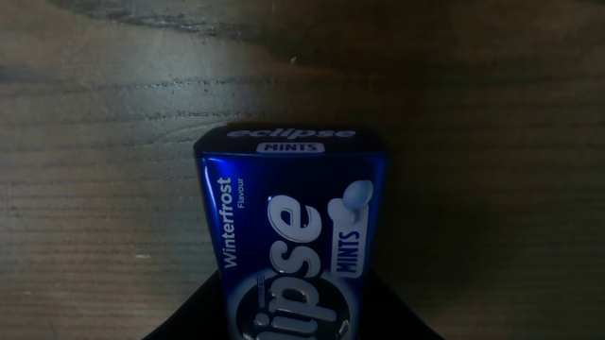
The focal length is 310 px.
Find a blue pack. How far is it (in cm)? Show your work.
Position in the image: (293, 178)
Endpoints: (210, 232), (373, 232)
Size in pixels = 373 - 210 = 163 px
Physical size ≈ 3.3 cm
Distance = focal length * physical size / size in pixels = 310 * 3.3 / 163 = 6.3 cm
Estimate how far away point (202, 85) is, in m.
0.076
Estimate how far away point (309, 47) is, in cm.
7.3
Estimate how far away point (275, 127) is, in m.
0.078
